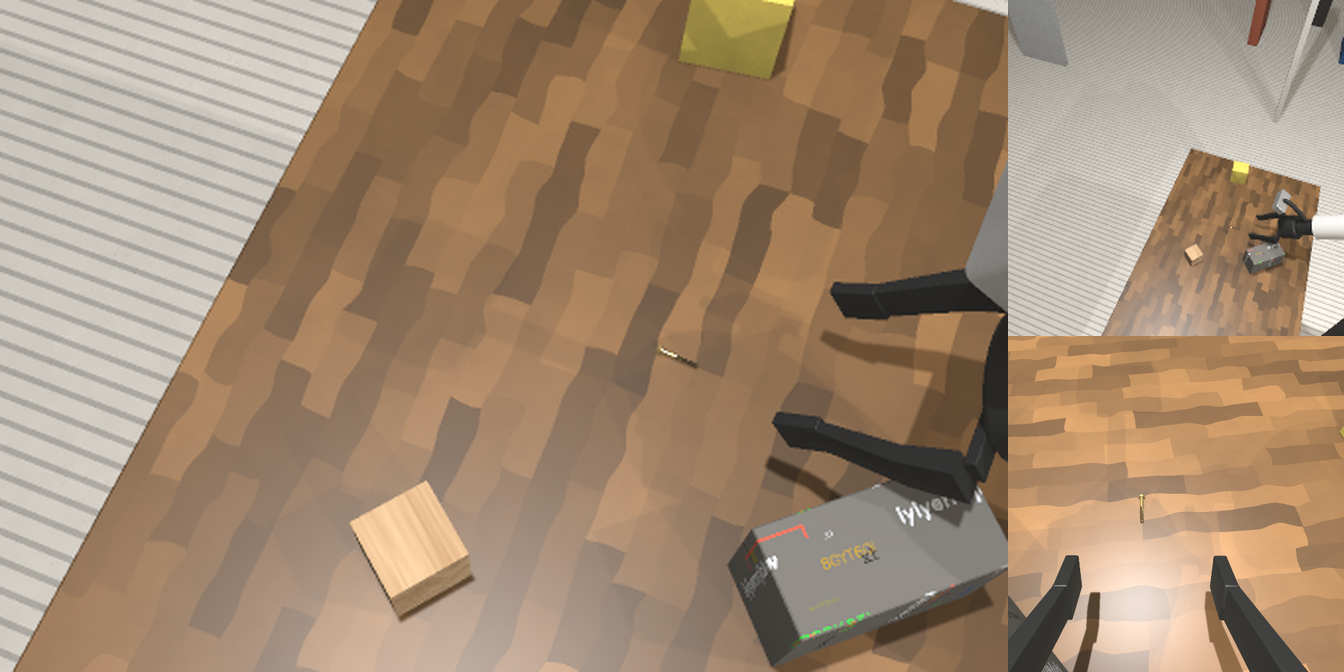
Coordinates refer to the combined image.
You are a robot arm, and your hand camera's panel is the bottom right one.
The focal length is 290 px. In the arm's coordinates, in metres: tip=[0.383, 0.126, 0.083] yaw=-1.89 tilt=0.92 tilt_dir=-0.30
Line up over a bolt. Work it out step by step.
Bolt: at (1142, 507)
Going straight down, the gripper lands at: (1147, 589)
Error right in the image ≈ -0.005 m
Error up in the image ≈ 0.065 m
Image right, in the arm's axes = (cos(yaw), sin(yaw)) = (cos(-1.89), sin(-1.89)) = (-0.314, -0.949)
Image up, in the arm's axes = (-sin(yaw), cos(yaw)) = (0.949, -0.314)
Move = error right × image right + error up × image up = -0.005 × (-0.314, -0.949) + 0.065 × (0.949, -0.314) = (0.063, -0.016) m
New position = tip + move = (0.383, 0.126) + (0.063, -0.016) = (0.446, 0.110) m
Distance to move = √(0.063² + (-0.016)²) = 0.065 m
Already lined up (within 0.02 m)? 0.065 ≥ 0.02, so no
